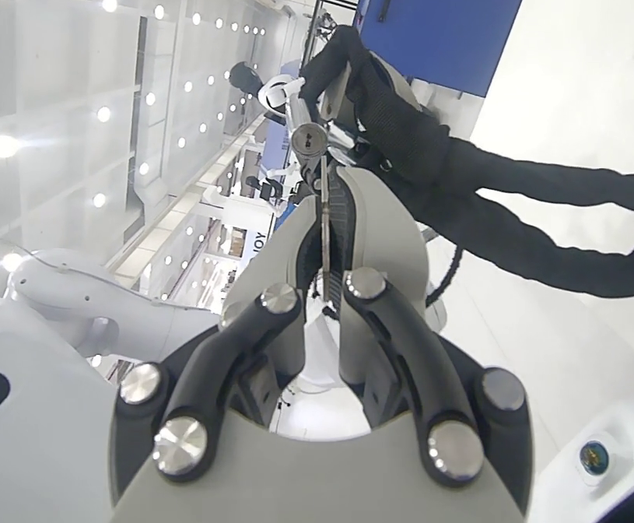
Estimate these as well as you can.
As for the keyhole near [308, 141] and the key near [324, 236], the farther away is the keyhole.
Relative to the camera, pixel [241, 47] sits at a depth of 237.9 inches.
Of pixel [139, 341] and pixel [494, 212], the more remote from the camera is pixel [139, 341].
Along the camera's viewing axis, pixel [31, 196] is 144.5 inches out.
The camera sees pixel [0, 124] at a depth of 123.3 inches.
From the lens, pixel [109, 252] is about 196.3 inches away.
